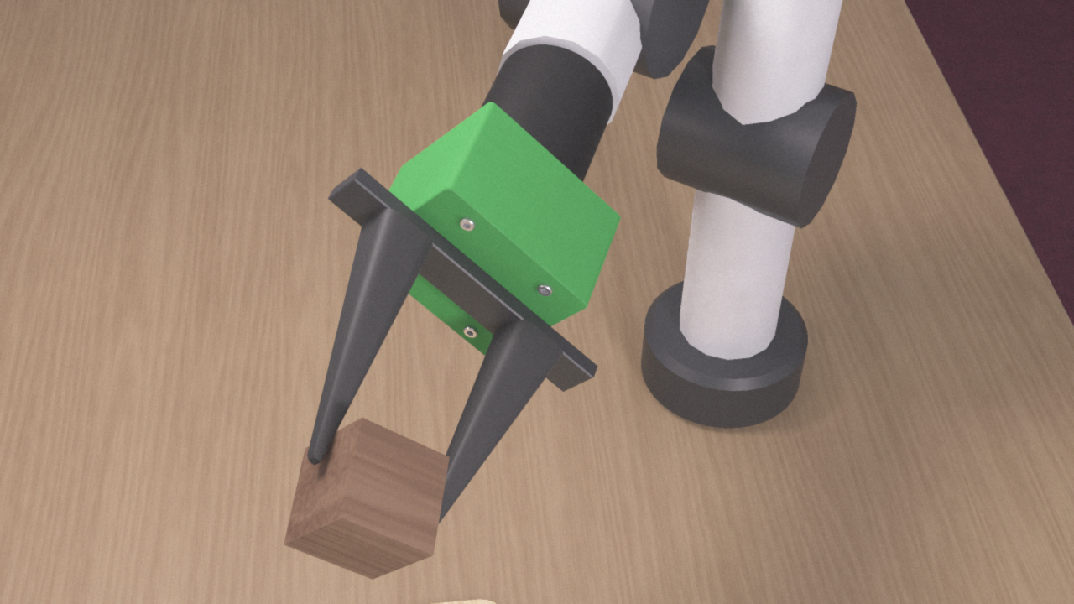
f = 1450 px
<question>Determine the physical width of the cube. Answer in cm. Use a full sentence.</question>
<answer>In reality, the cube is 4.2 centimetres wide.</answer>
